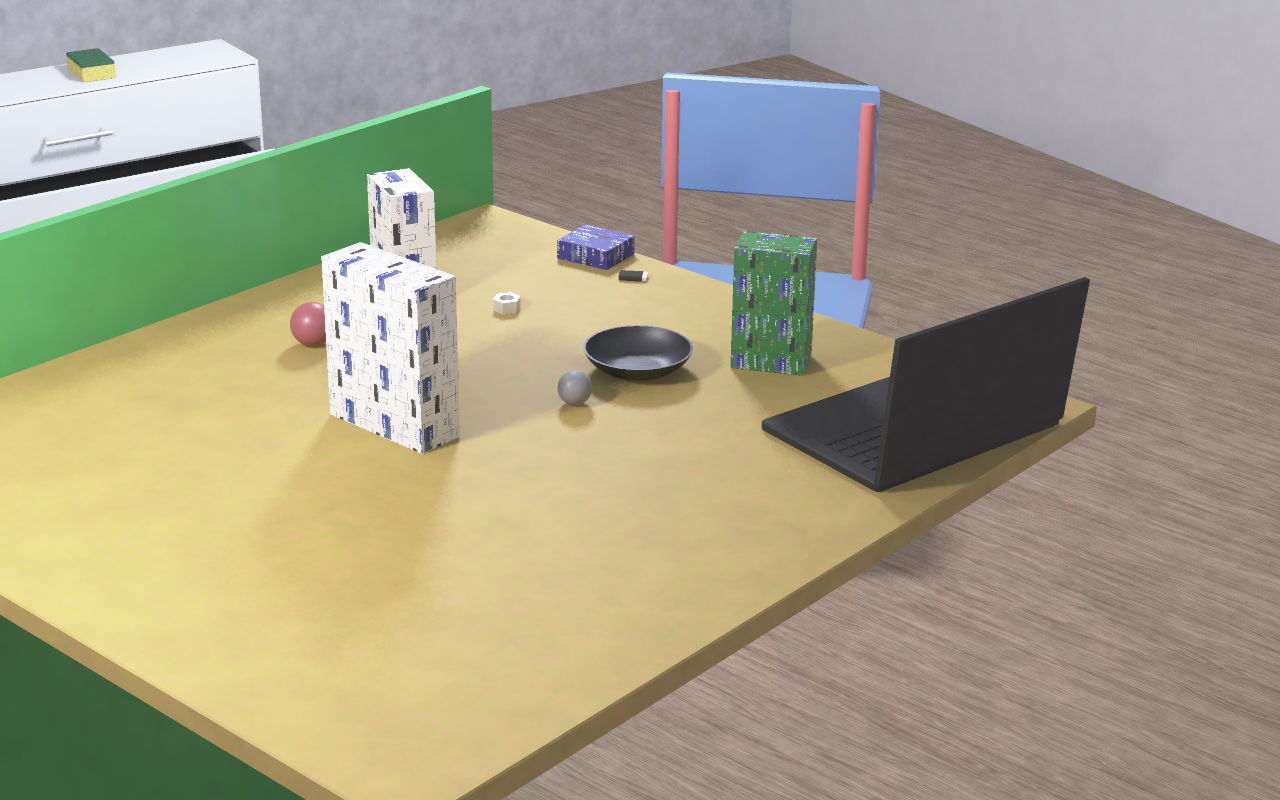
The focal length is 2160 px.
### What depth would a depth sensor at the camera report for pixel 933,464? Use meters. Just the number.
2.45

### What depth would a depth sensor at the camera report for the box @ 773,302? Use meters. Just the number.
2.66

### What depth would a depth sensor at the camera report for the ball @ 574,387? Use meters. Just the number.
2.59

